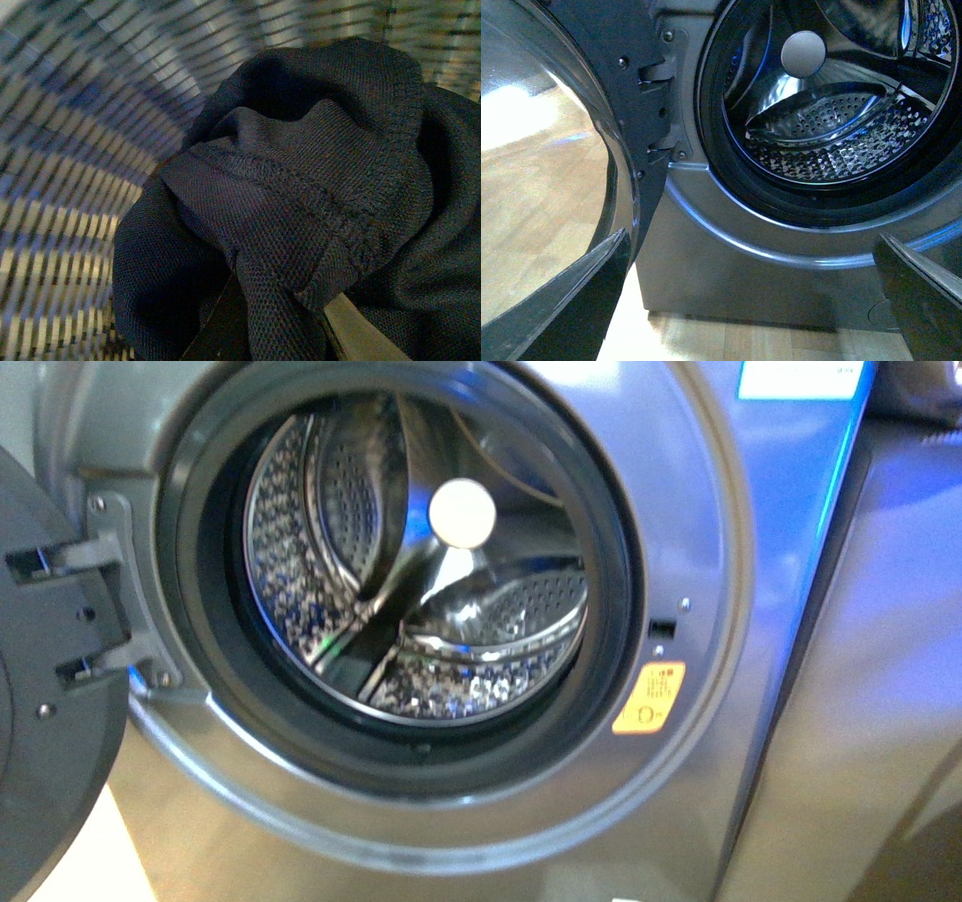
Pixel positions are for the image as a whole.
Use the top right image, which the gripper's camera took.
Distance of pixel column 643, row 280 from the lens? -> 55.4 centimeters.
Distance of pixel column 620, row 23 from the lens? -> 24.2 centimeters.
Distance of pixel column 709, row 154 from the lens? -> 40.8 centimeters.
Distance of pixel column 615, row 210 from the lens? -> 27.8 centimeters.
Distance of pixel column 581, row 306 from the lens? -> 7.2 centimeters.
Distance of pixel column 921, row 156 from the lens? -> 44.5 centimeters.
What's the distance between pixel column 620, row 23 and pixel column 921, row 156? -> 44.1 centimeters.
